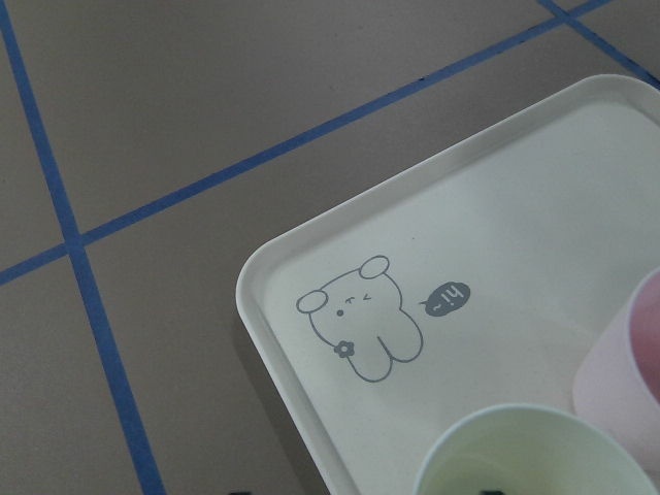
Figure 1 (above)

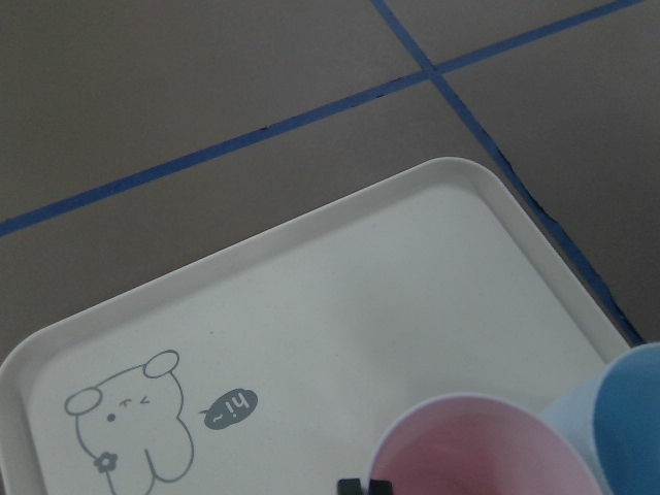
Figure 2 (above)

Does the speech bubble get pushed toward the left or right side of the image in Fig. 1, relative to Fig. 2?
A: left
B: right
B

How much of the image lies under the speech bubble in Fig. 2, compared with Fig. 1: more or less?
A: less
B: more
A

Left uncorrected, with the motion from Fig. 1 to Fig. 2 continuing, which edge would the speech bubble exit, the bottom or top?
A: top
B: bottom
B

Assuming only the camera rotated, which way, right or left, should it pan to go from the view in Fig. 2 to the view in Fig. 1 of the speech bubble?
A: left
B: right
A

